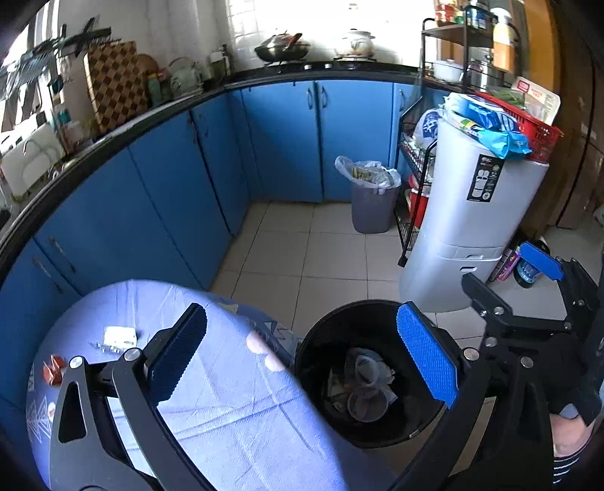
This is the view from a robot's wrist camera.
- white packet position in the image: <119, 335>
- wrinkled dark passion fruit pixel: Not in the image
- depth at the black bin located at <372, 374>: 43.5cm
